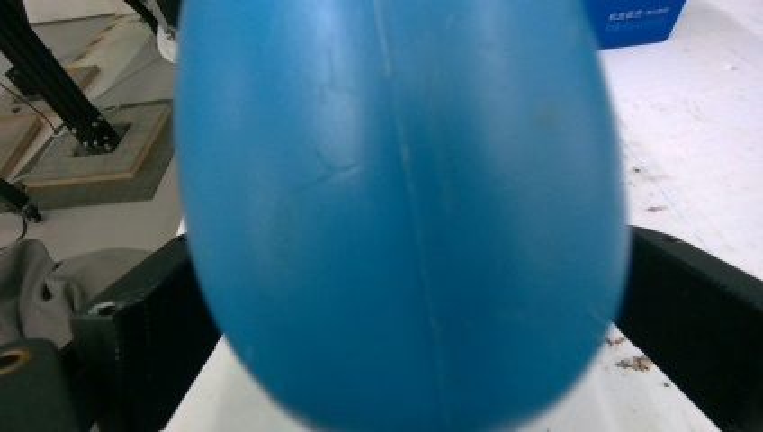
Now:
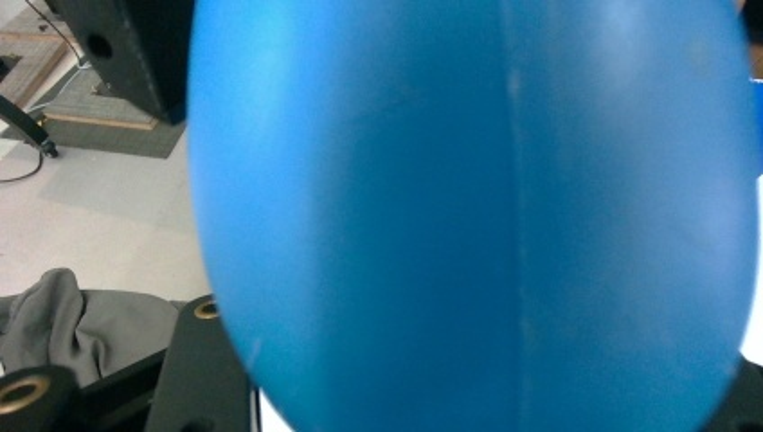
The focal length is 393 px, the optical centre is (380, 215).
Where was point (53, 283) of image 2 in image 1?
[18, 250]
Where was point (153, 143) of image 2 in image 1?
[136, 188]
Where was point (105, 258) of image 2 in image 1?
hidden
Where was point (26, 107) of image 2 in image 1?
[5, 182]
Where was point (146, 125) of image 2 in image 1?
[127, 173]
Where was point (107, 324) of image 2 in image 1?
[79, 271]
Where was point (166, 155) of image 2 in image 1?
[150, 196]
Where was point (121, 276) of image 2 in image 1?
hidden
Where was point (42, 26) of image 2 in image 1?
[15, 108]
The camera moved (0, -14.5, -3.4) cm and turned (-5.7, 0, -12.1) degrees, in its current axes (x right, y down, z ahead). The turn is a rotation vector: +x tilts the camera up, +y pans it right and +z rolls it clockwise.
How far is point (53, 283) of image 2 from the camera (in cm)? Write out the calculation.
Same point in image 1: (18, 250)
Lens distortion: small
Corrected for the turn = (18, 250) rotated by (5.7, 0, 12.1) degrees = (21, 134)
Shift in y = 134 - 283 = -149 px
Pixels from centre = 134 - 215 = -81 px
Depth = (focal length × move down - pixels from centre × move ahead) / shift = (393 × (-14.5) - (-81) × (-3.4)) / (-149) = (-5698.5 - 275.4) / (-149) = -5973.9 / (-149) = 40.1 cm
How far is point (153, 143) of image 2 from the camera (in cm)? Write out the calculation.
Same point in image 1: (136, 188)
Lens distortion: small
Corrected for the turn = (136, 188) rotated by (5.7, 0, 12.1) degrees = (147, 97)
Shift in y = 97 - 143 = -46 px
Pixels from centre = 97 - 215 = -118 px
Depth = (focal length × move down - pixels from centre × move ahead) / shift = (393 × (-14.5) - (-118) × (-3.4)) / (-46) = (-5698.5 - 401.2) / (-46) = -6099.7 / (-46) = 132.6 cm
